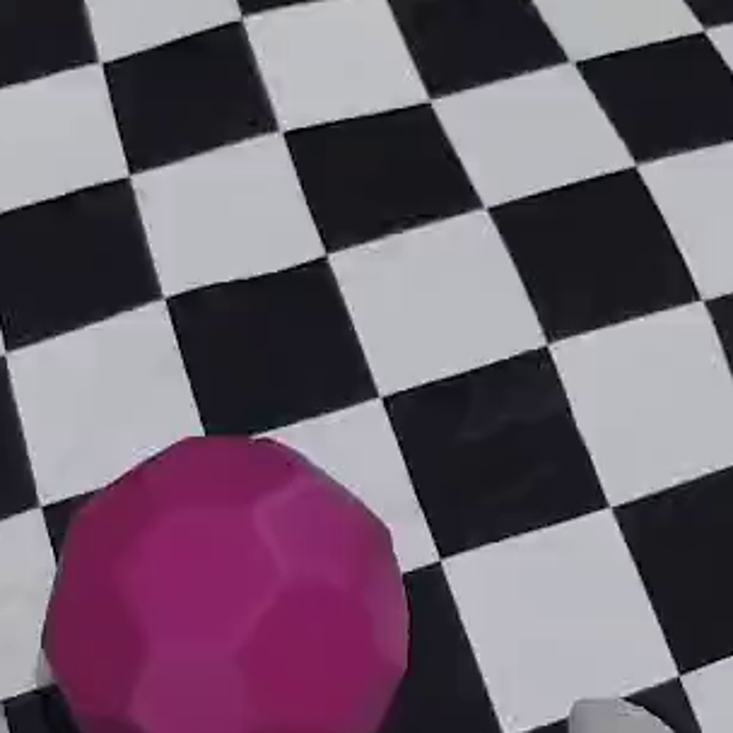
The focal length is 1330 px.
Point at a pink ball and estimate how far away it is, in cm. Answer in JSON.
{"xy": [225, 628], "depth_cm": 10.6}
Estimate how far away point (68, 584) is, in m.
0.111
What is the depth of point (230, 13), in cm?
16.7
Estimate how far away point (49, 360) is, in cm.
14.7
